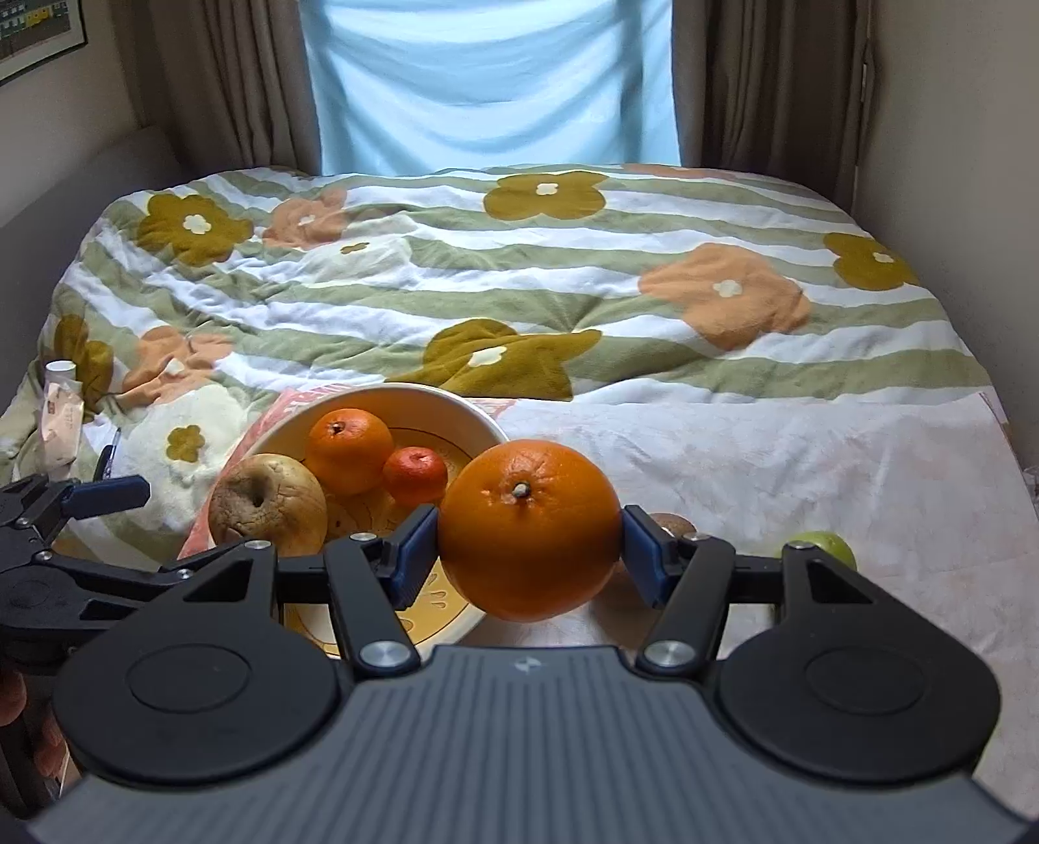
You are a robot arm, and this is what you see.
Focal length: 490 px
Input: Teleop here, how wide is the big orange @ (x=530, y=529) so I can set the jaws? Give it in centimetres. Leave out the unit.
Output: 4.9
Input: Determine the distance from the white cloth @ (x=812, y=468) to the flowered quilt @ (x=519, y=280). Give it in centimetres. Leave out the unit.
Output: 59.5
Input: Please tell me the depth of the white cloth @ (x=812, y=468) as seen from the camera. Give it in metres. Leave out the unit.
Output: 0.285
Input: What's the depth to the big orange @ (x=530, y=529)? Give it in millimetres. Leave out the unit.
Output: 118
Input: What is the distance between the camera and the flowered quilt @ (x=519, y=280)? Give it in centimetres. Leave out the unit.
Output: 78.8
